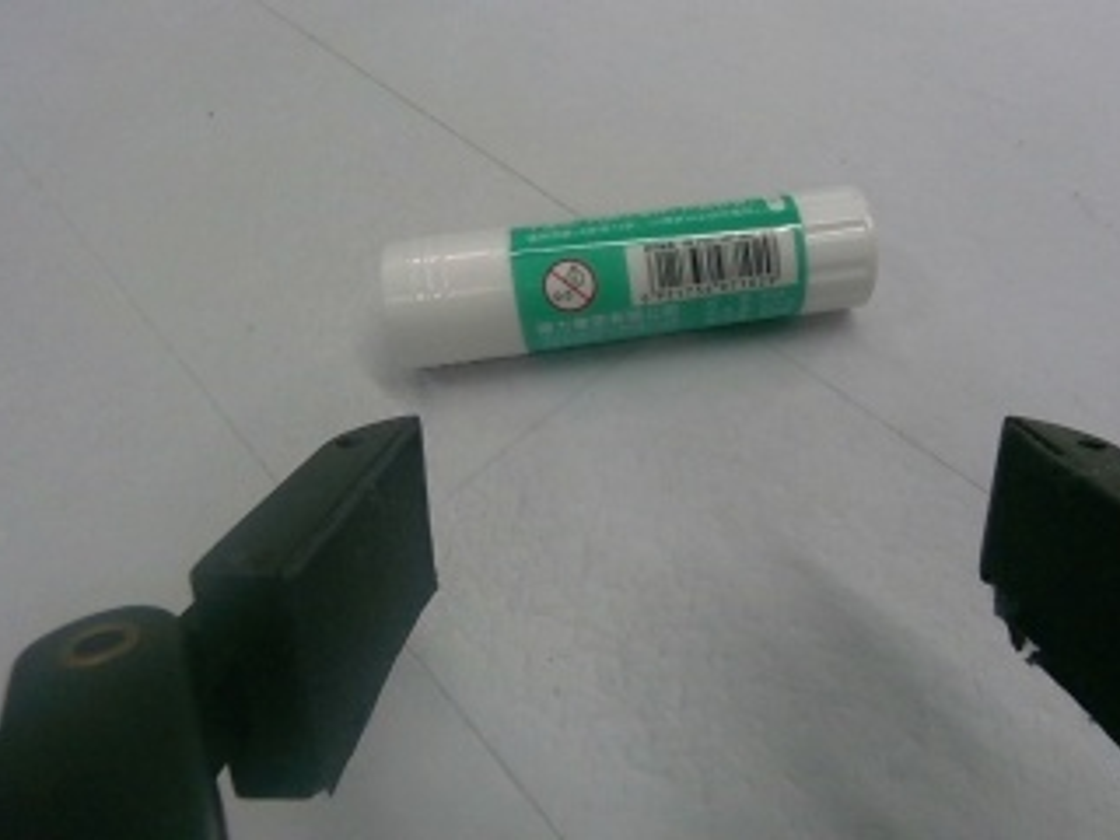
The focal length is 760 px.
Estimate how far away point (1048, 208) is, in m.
0.183
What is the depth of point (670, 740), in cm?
11.9
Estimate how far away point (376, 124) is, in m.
0.216
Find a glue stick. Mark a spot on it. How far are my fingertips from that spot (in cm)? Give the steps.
Where the fingertips would meet: pixel (699, 463), depth ≈ 11.2 cm
Glue stick: pixel (631, 274), depth ≈ 14.6 cm
Ahead = object depth - fingertip depth = 14.6 - 11.2 = 3.4 cm
Right of the fingertips ≈ -1.0 cm
Down from the fingertips ≈ -3.4 cm
Distance = sqrt(ahead^2 + right^2 + down^2) = sqrt(3.4^2 + (-1.0)^2 + (-3.4)^2) = 4.9 cm
